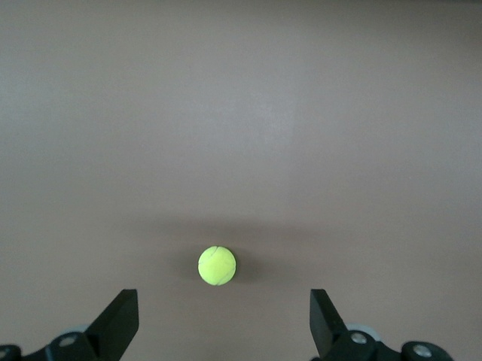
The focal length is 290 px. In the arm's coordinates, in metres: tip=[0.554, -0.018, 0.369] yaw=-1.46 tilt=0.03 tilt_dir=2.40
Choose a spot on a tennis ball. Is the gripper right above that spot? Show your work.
Tennis ball: at (216, 266)
Spot straight below the gripper: (242, 196)
Gap right in the picture ≈ -0.044 m
Gap up in the picture ≈ -0.112 m
Picture right, in the arm's axes = (cos(yaw), sin(yaw)) = (cos(-1.46), sin(-1.46)) = (0.111, -0.994)
Picture up, in the arm's axes = (-sin(yaw), cos(yaw)) = (0.994, 0.111)
Move = gap right × picture right + gap up × picture up = -0.044 × (0.111, -0.994) + (-0.112) × (0.994, 0.111) = (-0.116, 0.031) m
Goal = tip + move = (0.554, -0.018) + (-0.116, 0.031) = (0.438, 0.013) m
Length of the move = √((-0.116)² + 0.031²) = 0.120 m
Lined up (within 0.02 m)? 0.120 ≥ 0.02, so no
